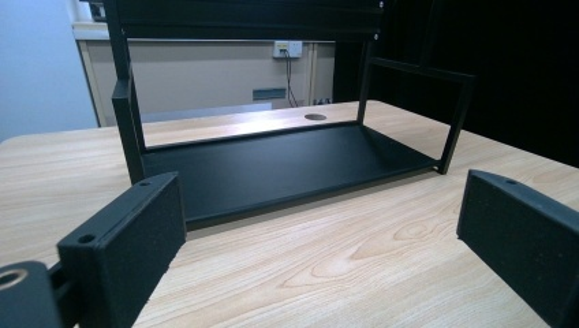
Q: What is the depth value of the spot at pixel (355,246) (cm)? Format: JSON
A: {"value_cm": 28.0}
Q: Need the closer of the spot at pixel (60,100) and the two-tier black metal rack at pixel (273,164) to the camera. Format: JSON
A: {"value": "two-tier black metal rack at pixel (273,164)"}
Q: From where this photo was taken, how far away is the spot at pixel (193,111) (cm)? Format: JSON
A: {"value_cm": 162.9}
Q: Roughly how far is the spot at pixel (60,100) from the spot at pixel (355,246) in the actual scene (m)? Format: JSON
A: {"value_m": 1.554}
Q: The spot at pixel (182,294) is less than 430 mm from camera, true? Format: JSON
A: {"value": true}
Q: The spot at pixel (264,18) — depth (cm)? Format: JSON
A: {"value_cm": 39.7}
